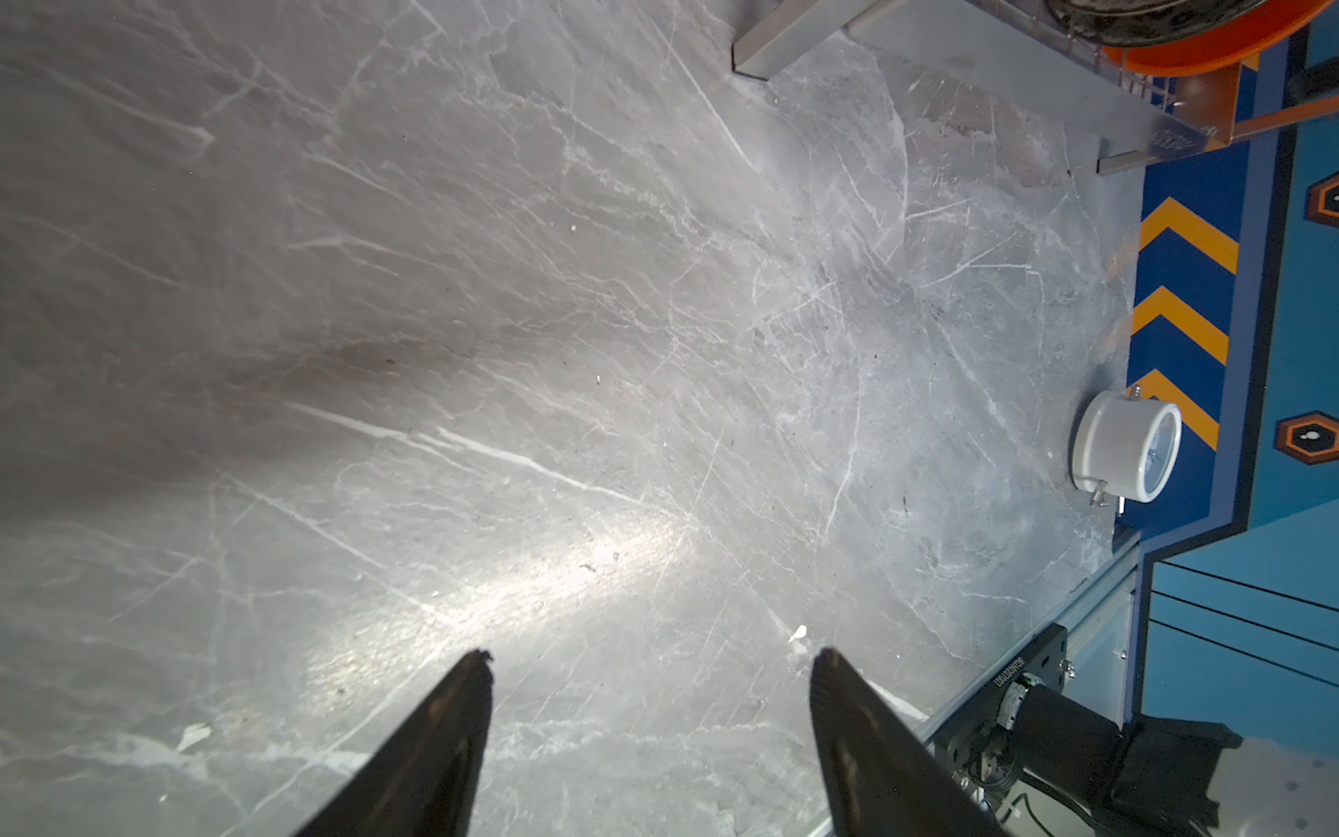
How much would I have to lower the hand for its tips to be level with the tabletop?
The drop is 92 millimeters.
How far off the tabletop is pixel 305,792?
It's 0 millimeters up.
